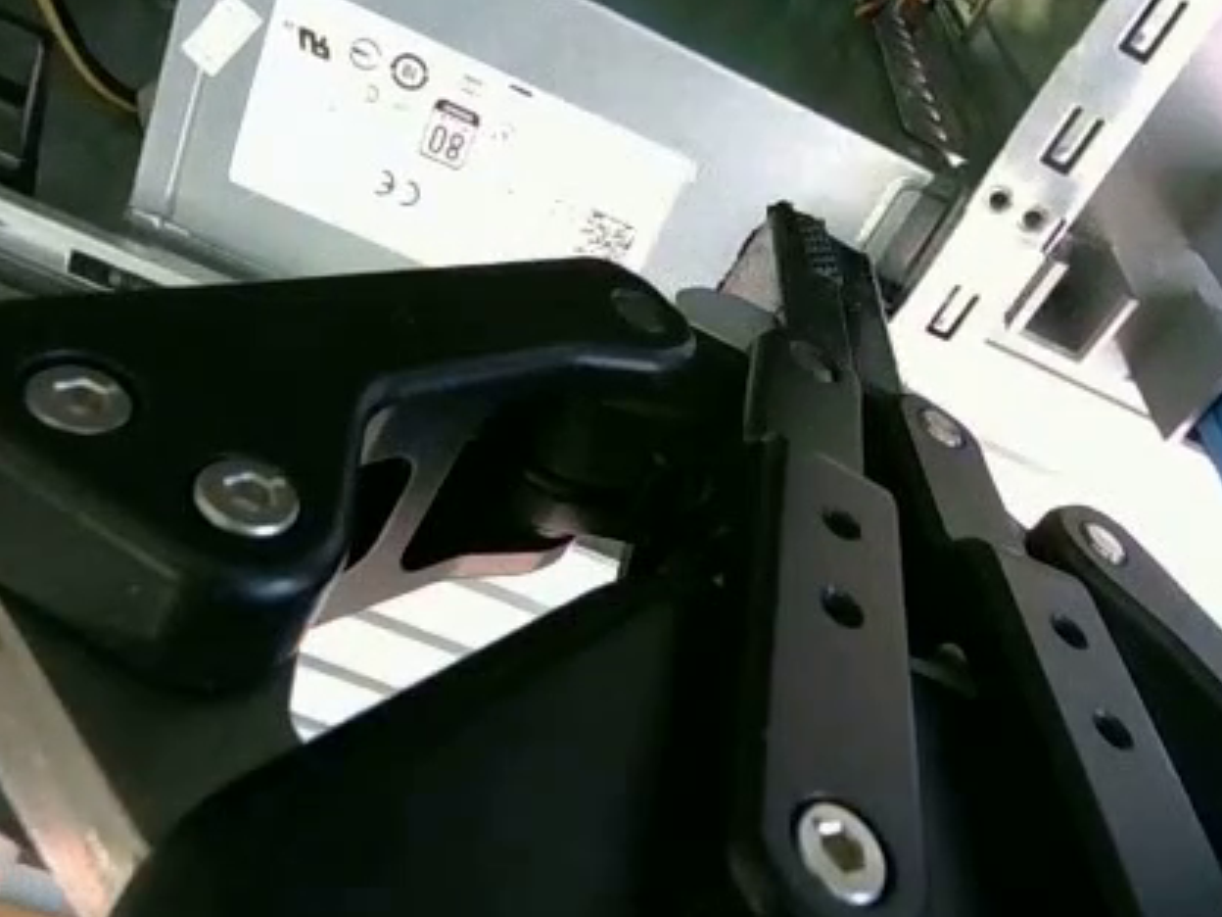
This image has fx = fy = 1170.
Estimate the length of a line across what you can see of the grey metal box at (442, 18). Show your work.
Physical span ~ 14.5 cm
Edge pixels: (181, 9), (868, 34)
Apparent span = sqrt((868 - 181)**2 + (34 - 9)**2) = 687 px
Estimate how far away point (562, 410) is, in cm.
11.0
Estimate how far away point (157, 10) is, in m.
0.338
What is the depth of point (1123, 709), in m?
0.090
